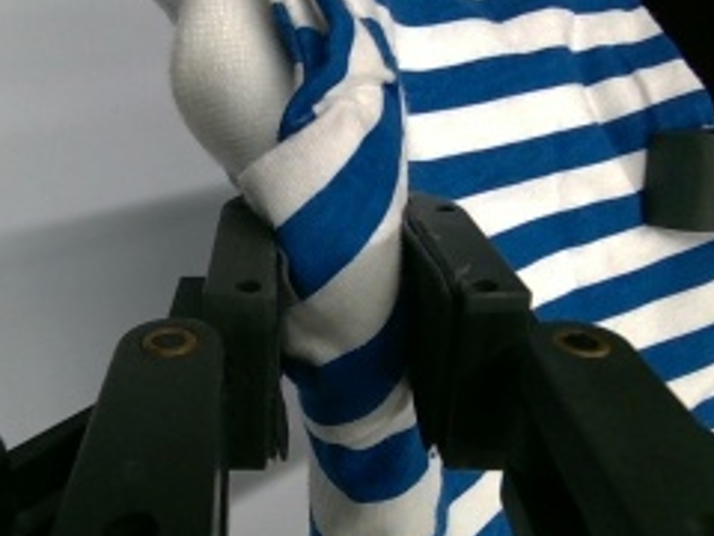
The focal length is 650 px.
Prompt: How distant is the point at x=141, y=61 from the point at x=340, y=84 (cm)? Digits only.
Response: 19.1

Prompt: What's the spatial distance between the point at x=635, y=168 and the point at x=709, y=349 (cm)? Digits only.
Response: 4.7

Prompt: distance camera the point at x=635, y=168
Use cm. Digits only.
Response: 15.7

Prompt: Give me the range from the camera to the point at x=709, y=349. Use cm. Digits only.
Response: 16.3

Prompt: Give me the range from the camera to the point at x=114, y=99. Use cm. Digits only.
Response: 23.7

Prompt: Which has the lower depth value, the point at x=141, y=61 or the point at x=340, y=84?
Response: point at x=340, y=84

